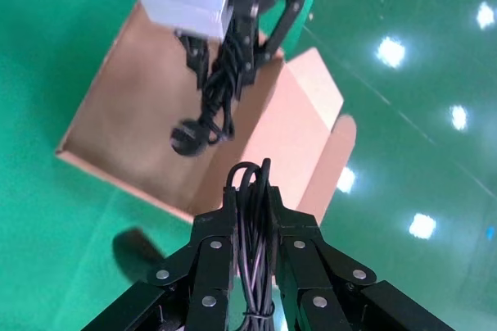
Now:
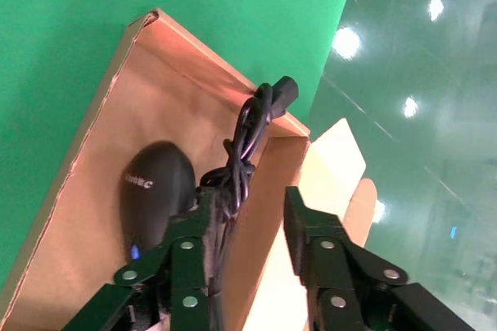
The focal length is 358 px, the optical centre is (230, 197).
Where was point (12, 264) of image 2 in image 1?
[73, 110]
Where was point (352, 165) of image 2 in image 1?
[329, 97]
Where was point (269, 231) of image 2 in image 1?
[249, 124]
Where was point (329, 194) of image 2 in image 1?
[306, 119]
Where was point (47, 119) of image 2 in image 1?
[99, 22]
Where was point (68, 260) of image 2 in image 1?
[107, 117]
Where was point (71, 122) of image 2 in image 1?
[114, 27]
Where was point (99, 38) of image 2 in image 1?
out of view
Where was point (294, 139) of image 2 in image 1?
[272, 61]
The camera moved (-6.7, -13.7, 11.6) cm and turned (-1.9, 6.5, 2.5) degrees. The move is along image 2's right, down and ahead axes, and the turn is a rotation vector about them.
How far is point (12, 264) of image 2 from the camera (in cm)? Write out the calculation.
Same point in image 1: (73, 110)
Lens distortion: small
With the camera's turn undone = (73, 110) rotated by (1.9, -6.5, -2.5) degrees = (16, 100)
Parallax in y = 100 − 264 = -164 px
Pixels from centre = 100 − 197 = -97 px
Depth = (focal length × move down − pixels from centre × move ahead) / parallax = (358 × (-13.7) − (-97) × 11.6) / (-164) = (-4904.6 − (-1125.2)) / (-164) = -3779.4 / (-164) = 23.0 cm
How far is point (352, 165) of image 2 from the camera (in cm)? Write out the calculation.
Same point in image 1: (329, 97)
Lens distortion: small
With the camera's turn undone = (329, 97) rotated by (1.9, -6.5, -2.5) degrees = (283, 83)
Parallax in y = 83 − 165 = -82 px
Pixels from centre = 83 − 197 = -114 px
Depth = (focal length × move down − pixels from centre × move ahead) / parallax = (358 × (-13.7) − (-114) × 11.6) / (-82) = (-4904.6 − (-1322.4)) / (-82) = -3582.2 / (-82) = 43.7 cm
